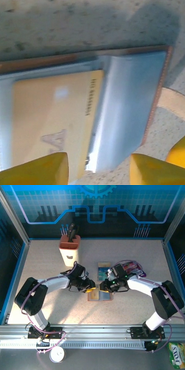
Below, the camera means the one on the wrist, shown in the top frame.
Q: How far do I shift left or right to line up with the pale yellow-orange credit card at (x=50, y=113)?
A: Left by 2.5 cm.
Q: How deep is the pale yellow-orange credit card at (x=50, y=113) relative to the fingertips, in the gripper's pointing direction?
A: Roughly 2.7 cm.
